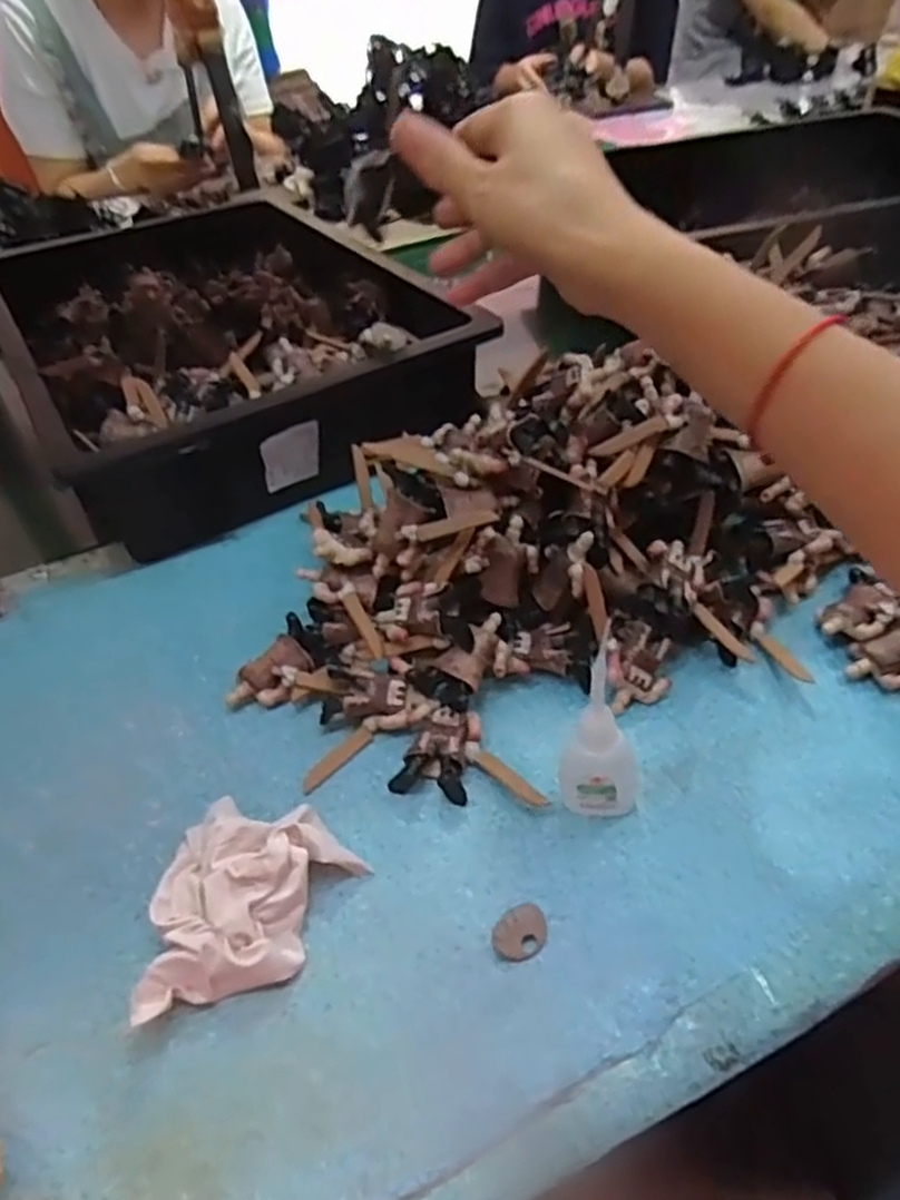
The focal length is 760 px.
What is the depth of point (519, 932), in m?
0.316
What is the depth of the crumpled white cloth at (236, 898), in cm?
32.5
